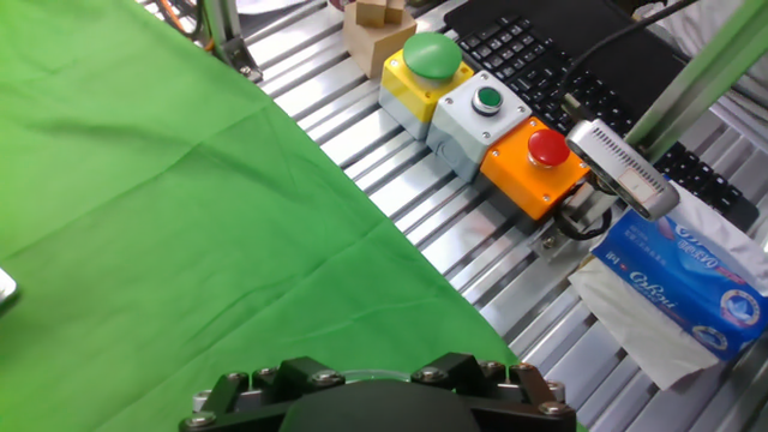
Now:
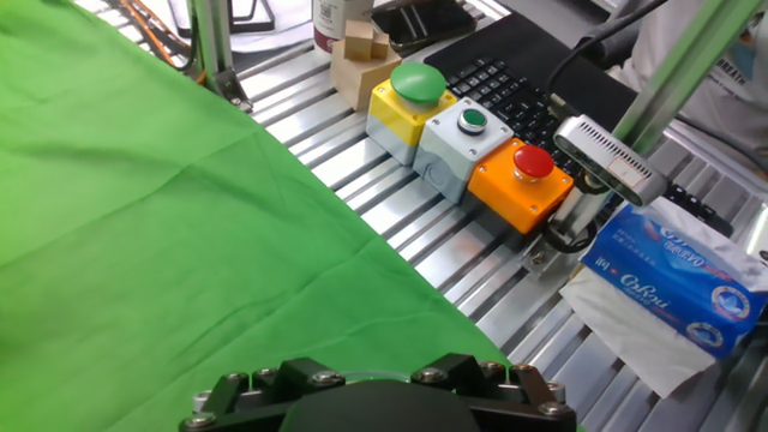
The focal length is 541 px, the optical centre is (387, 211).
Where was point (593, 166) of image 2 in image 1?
[604, 174]
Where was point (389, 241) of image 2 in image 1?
[398, 224]
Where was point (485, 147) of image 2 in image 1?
[499, 129]
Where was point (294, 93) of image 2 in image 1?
[304, 58]
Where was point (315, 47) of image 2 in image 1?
[327, 4]
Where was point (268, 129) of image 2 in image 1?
[277, 100]
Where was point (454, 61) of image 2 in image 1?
[476, 19]
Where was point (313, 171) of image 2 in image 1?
[323, 147]
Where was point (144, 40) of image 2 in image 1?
[153, 1]
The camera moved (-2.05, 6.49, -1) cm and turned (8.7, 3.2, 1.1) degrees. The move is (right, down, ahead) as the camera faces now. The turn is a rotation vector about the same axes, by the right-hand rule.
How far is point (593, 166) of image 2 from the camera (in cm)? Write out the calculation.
Match in image 1: (604, 174)
Lens distortion: small
With the camera's turn undone = (604, 174) rotated by (-8.7, -3.2, -1.1) degrees = (570, 252)
Disparity in y = 252 - 166 = 86 px
Pixels from centre = 252 - 211 = 41 px
Depth = (focal length * move down - pixels from centre * move ahead) / disparity = (541 * 6.49 - 41 * (-1)) / 86 = (3511.09 - (-41)) / 86 = 3552.09 / 86 = 41.3 cm
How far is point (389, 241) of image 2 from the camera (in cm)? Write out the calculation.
Match in image 1: (398, 224)
Lens distortion: small
With the camera's turn undone = (398, 224) rotated by (-8.7, -3.2, -1.1) degrees = (369, 307)
Disparity in y = 307 - 241 = 66 px
Pixels from centre = 307 - 211 = 96 px
Depth = (focal length * move down - pixels from centre * move ahead) / disparity = (541 * 6.49 - 96 * (-1)) / 66 = (3511.09 - (-96)) / 66 = 3607.09 / 66 = 54.7 cm
